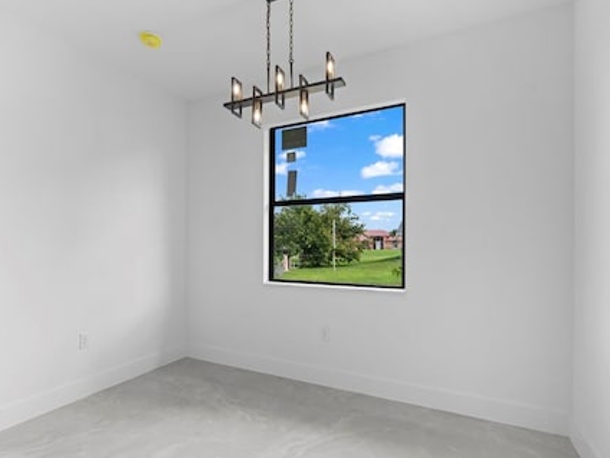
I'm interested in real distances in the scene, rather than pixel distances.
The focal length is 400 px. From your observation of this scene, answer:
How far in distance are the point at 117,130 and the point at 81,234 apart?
3.11 ft

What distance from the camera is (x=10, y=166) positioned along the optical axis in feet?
8.34

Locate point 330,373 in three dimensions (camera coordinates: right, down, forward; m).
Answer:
(0.20, 1.19, 3.27)

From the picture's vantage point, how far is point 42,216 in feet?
8.96

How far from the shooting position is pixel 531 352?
2614 millimetres

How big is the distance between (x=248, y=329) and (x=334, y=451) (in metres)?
1.63

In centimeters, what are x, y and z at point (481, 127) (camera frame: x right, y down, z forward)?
(117, -67, 280)

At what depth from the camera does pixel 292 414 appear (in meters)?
2.75

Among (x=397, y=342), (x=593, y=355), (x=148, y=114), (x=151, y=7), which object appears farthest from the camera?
(x=148, y=114)

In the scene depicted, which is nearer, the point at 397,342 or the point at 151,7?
the point at 151,7

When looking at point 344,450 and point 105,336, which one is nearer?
point 344,450

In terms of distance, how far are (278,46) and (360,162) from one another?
1.12m

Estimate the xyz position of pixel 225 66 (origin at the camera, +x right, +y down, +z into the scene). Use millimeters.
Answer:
(-677, -1344, 3383)

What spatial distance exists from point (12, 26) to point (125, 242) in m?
1.70

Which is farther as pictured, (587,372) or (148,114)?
(148,114)

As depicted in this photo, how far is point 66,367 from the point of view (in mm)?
2862

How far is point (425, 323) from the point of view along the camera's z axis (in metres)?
2.94

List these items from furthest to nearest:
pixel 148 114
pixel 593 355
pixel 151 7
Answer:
pixel 148 114
pixel 151 7
pixel 593 355

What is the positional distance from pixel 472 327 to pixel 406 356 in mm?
518

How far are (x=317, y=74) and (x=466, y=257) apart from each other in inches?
75.2

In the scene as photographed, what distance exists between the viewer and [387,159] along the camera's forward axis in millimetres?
3357

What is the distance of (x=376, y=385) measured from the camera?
3.09m

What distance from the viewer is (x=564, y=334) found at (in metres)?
2.54
